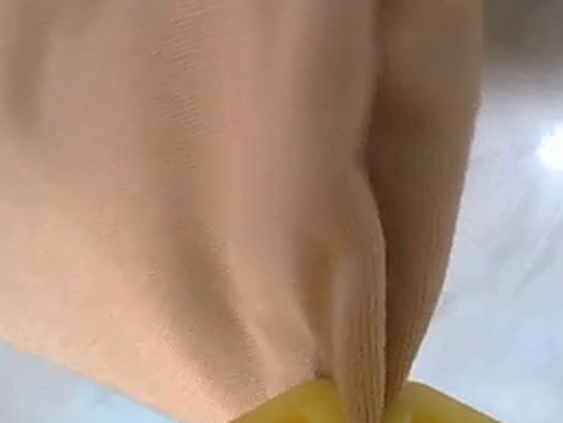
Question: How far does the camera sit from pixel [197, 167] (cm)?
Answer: It's about 13.3 centimetres away.

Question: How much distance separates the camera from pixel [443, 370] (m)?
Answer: 0.163 metres from the camera.

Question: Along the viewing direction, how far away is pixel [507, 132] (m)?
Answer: 0.117 metres or so.

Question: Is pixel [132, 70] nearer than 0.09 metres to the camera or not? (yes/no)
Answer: No

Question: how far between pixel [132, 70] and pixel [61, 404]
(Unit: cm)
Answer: Around 22.5 centimetres, point to point.

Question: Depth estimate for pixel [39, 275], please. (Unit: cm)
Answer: Depth: 17.1 centimetres.

